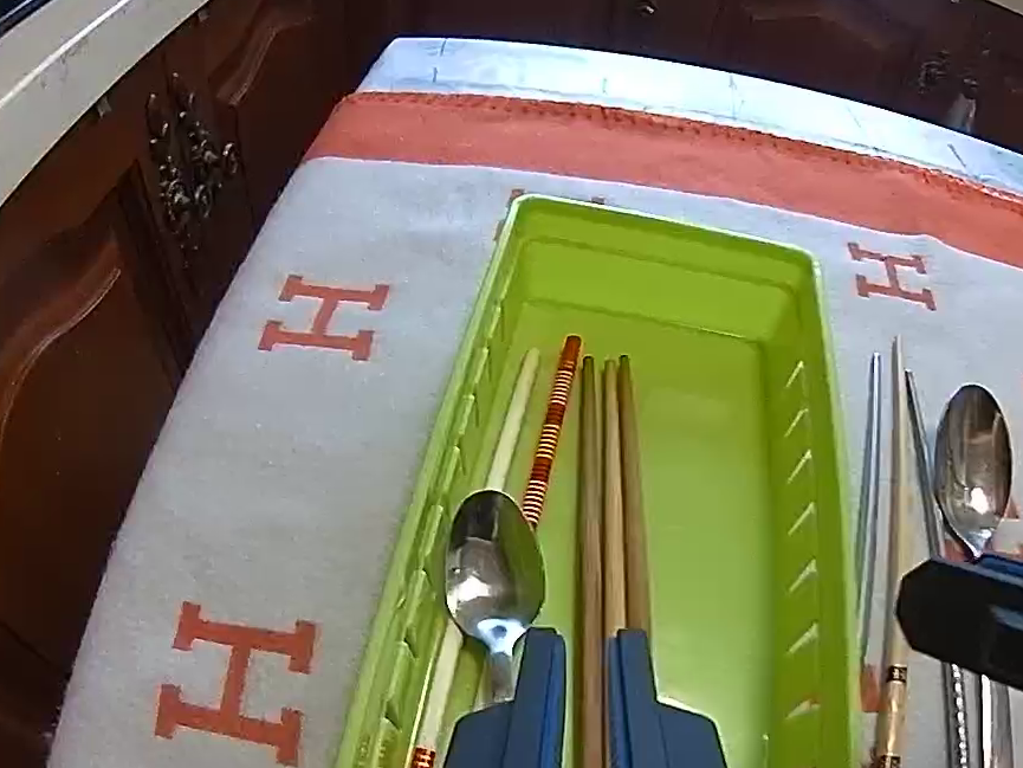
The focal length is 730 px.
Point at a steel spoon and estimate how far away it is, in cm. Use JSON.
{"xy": [493, 561], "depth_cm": 20.1}
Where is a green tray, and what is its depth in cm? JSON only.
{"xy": [717, 321], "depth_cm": 29.0}
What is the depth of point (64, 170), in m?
0.27
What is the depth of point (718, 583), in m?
0.23
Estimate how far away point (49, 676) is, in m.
0.30
